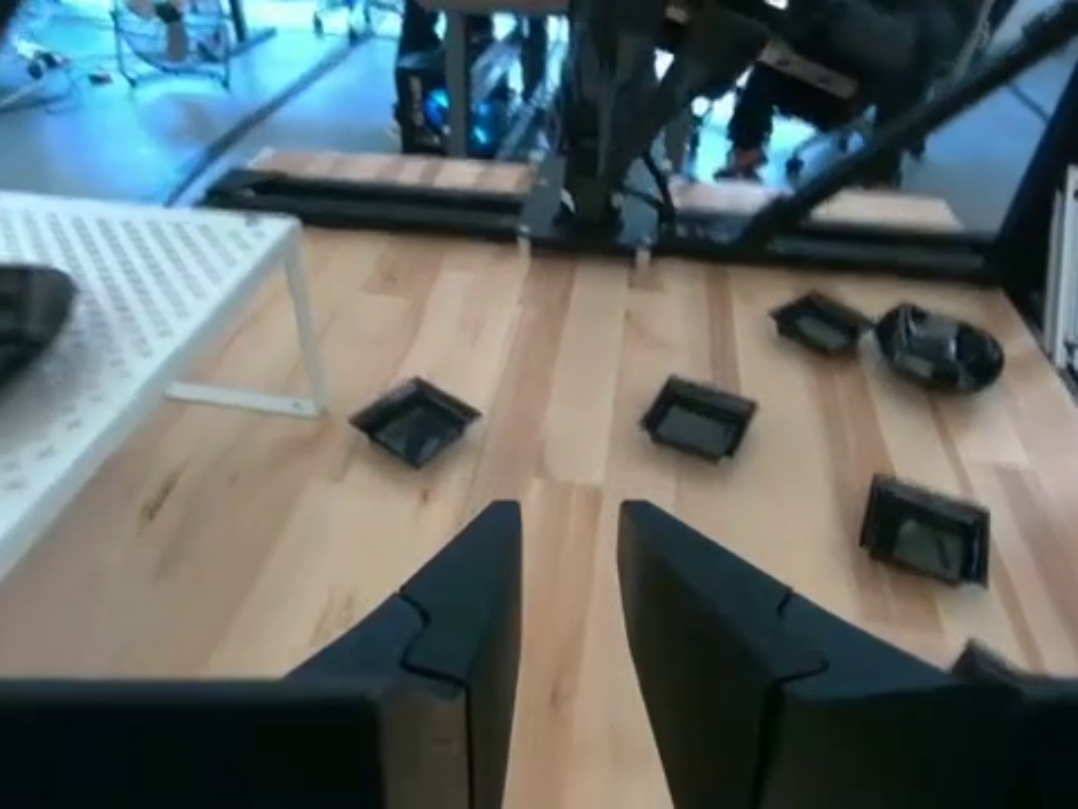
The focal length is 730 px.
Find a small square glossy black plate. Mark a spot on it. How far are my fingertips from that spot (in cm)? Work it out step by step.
Where the fingertips would meet: pixel (575, 539), depth ≈ 11.0 cm
Small square glossy black plate: pixel (416, 419), depth ≈ 47.2 cm
Ahead = object depth - fingertip depth = 47.2 - 11.0 = 36.2 cm
Right of the fingertips ≈ -6.9 cm
Down from the fingertips ≈ -1.4 cm
Total distance = √(ahead² + right² + down²) = √(36.2² + (-6.9)² + (-1.4)²) = 36.9 cm
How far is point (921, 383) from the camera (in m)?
0.52
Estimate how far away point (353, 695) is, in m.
0.04
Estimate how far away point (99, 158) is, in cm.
291.6
